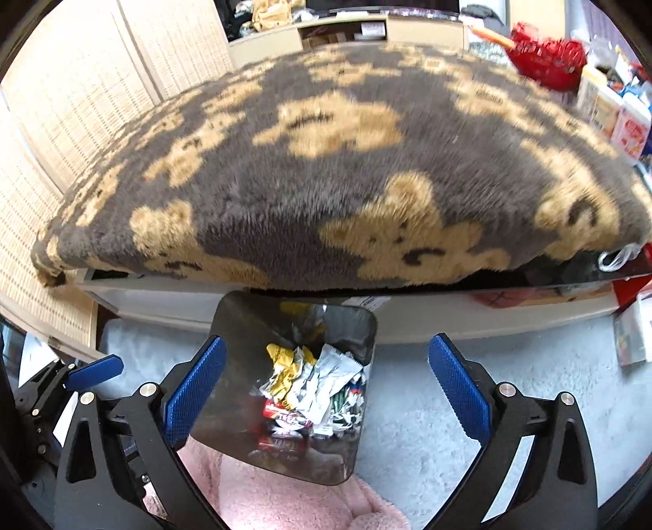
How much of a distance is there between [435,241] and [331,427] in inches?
13.31

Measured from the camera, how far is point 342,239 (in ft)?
0.499

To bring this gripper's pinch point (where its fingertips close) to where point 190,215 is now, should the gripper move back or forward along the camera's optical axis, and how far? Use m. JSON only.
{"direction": "forward", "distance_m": 0.020}

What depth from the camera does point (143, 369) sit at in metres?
0.501

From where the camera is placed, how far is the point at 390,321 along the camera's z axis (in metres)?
0.409

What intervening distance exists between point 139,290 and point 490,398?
0.474m

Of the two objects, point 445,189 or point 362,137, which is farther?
point 362,137

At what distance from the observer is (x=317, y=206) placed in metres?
0.134

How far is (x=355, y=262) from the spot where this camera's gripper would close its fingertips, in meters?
0.064

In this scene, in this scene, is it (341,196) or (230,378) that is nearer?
(341,196)

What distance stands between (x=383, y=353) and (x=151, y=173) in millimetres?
467

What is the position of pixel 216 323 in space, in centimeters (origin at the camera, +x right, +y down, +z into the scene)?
(-13.2, 6.8, 28.1)

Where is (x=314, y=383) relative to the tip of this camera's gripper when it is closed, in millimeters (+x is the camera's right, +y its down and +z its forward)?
(-17, 141, 227)

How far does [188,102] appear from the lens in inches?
13.56

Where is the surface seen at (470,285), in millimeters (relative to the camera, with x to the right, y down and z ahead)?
(172, 21, 262)

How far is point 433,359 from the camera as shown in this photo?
11.1 cm

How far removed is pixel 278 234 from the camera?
15.1 centimetres

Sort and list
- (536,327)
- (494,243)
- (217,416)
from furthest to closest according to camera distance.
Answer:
(536,327) → (217,416) → (494,243)

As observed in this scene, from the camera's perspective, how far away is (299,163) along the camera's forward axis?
14.7 centimetres

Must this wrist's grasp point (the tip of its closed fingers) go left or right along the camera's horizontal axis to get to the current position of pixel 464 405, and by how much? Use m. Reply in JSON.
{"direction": "right", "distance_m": 0.052}

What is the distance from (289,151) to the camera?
156 mm

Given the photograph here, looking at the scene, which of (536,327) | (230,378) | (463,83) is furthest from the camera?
(536,327)

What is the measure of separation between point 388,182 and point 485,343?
1.490 feet

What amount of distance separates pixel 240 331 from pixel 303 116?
0.872ft

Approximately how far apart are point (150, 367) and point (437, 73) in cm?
83.5

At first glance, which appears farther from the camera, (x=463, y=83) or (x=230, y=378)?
(x=230, y=378)

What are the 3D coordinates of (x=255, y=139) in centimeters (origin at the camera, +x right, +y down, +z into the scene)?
(-5.6, -10.4, 17.8)
